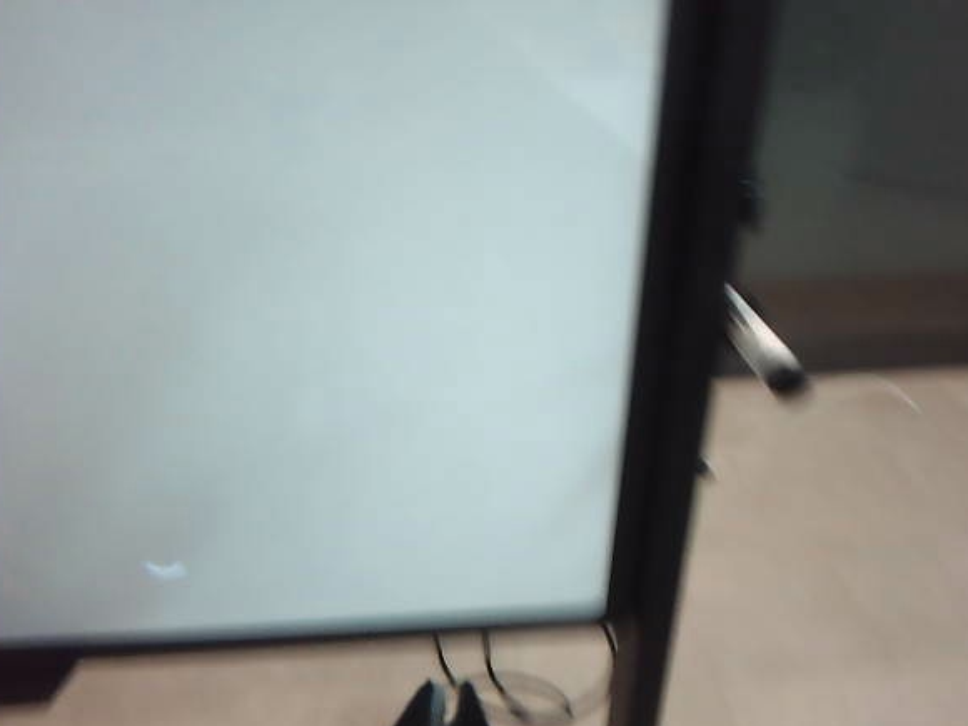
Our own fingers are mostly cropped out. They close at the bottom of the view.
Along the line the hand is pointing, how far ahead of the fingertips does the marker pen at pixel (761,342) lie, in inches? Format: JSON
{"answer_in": 8.4}
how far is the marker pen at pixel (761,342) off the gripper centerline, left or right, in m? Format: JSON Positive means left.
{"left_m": -0.102}
